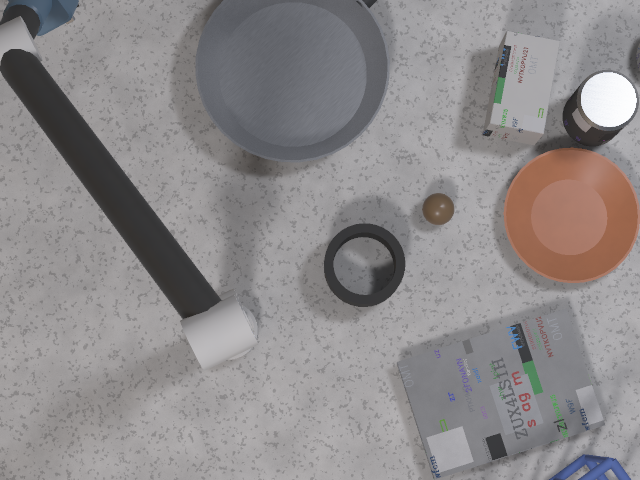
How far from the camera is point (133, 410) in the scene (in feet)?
5.984

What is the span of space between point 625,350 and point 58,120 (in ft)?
2.496

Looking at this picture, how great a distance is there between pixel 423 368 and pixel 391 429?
86mm

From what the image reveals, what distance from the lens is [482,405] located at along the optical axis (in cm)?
180.5

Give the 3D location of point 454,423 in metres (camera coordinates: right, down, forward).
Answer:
(0.163, 0.222, 1.802)

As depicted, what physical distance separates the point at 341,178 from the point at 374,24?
195mm

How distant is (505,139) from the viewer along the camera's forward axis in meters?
1.864

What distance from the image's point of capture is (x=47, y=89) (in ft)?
5.084

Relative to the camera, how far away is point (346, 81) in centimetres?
187.0

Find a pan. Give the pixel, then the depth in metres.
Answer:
[292,74], 1.871 metres

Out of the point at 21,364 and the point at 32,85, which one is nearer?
the point at 32,85

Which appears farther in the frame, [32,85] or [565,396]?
[565,396]

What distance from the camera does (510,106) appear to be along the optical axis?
179.3 cm

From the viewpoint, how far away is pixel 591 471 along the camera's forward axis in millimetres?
1658

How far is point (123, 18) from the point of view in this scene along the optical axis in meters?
1.882

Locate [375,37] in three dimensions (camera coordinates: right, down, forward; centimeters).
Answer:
(6.9, -25.2, 184.7)

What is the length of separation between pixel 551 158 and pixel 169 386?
1.804 ft
